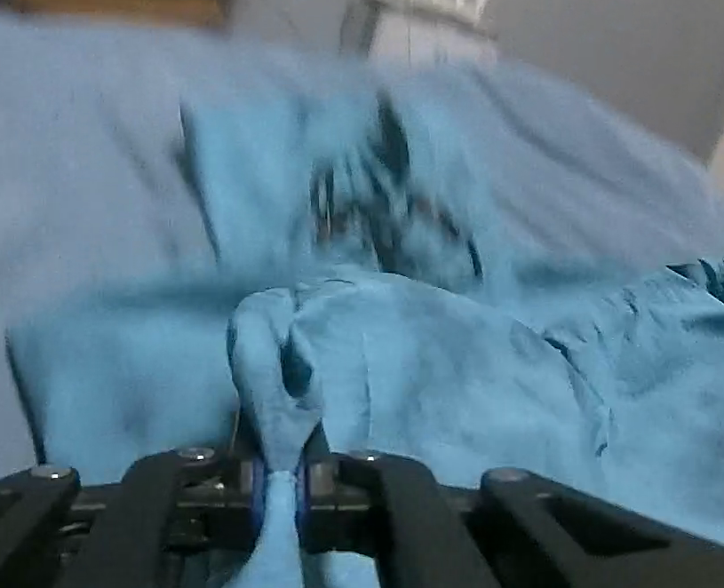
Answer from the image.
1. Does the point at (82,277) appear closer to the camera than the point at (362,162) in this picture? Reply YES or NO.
YES.
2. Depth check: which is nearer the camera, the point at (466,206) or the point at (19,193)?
Going with the point at (19,193).
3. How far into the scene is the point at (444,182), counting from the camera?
About 60.2 cm from the camera.
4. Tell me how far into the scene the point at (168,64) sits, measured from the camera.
Depth: 74.0 cm.
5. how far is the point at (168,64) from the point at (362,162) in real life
I get 32.8 cm.
